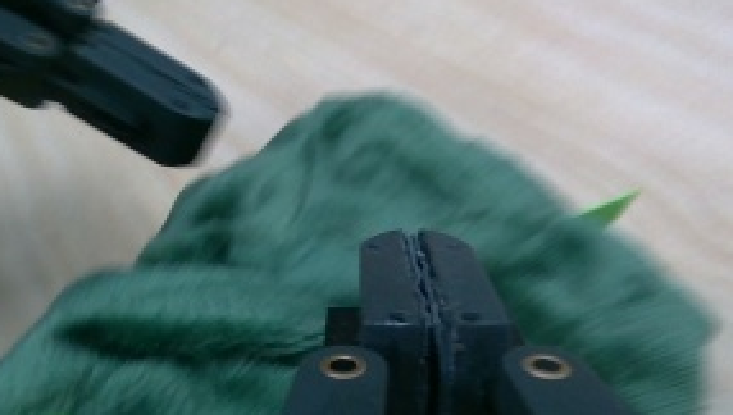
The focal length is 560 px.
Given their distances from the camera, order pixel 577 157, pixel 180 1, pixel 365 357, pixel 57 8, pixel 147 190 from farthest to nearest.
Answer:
pixel 180 1 > pixel 147 190 > pixel 577 157 > pixel 57 8 > pixel 365 357

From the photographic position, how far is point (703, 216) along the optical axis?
0.199 metres

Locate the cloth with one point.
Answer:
(244, 306)

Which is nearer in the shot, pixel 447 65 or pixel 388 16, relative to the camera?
pixel 447 65

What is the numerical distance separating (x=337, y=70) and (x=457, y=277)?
0.241m

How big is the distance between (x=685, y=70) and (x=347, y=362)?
24.3 cm

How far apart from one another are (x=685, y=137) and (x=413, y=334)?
19.7cm

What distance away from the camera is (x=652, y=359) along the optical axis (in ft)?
0.385

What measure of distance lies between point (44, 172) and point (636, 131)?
311 millimetres

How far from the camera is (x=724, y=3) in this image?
27.3cm

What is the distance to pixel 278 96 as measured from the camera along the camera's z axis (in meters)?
0.307

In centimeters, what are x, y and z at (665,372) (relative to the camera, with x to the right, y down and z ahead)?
(6.4, 3.6, 11.8)

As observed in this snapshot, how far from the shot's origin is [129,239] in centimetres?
26.7

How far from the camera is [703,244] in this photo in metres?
0.192

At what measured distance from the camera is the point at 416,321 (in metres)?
0.076

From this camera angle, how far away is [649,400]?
0.118 m

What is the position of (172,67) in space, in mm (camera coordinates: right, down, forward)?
(-54, -39, 156)

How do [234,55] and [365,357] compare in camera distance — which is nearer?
[365,357]
